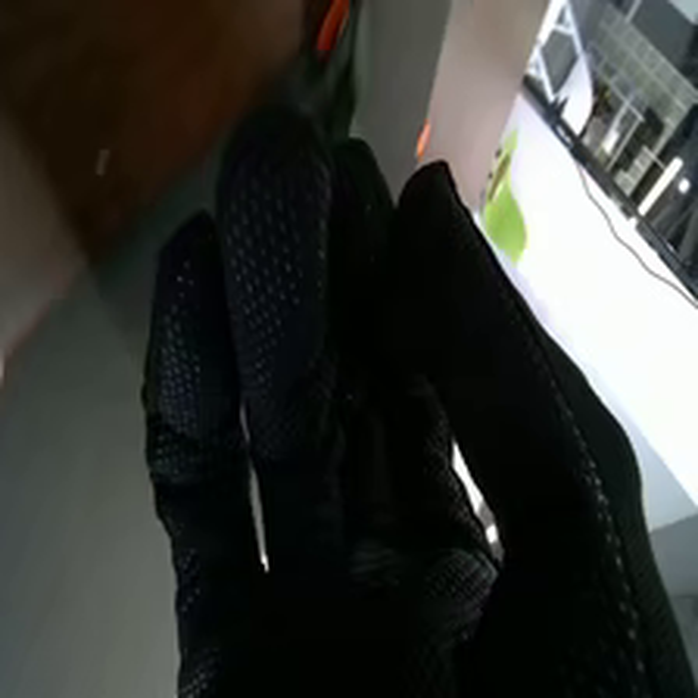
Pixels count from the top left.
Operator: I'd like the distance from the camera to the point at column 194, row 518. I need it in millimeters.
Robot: 91 mm
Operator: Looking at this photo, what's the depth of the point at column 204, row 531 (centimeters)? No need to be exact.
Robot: 9 cm
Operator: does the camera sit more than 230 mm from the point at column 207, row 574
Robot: No
